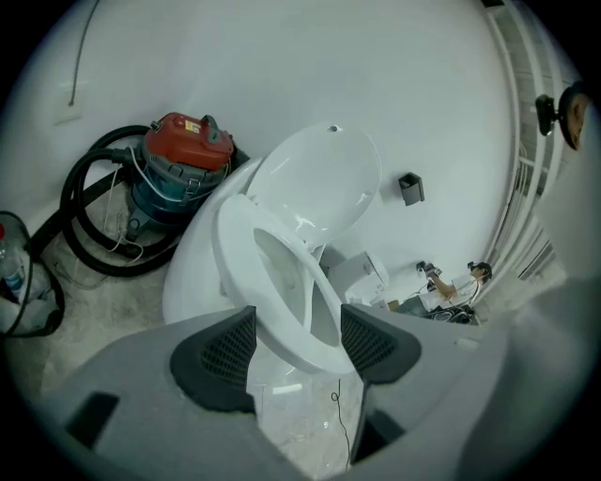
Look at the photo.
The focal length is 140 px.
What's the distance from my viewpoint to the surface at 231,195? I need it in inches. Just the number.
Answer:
13.3
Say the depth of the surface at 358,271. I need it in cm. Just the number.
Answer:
85.5
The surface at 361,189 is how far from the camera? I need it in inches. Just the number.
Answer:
18.5
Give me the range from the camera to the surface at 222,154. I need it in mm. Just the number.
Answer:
409
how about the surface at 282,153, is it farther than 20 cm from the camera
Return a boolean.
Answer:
true
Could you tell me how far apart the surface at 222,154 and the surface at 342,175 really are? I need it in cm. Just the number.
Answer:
41.3
